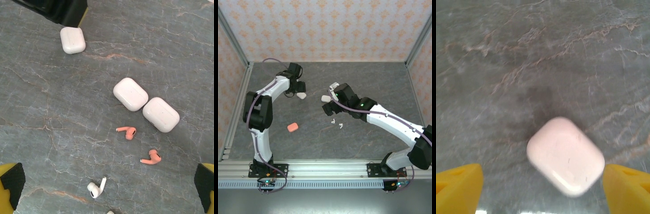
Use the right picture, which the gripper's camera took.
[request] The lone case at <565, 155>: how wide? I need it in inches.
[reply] 2.3
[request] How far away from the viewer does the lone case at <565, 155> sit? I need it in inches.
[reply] 5.1
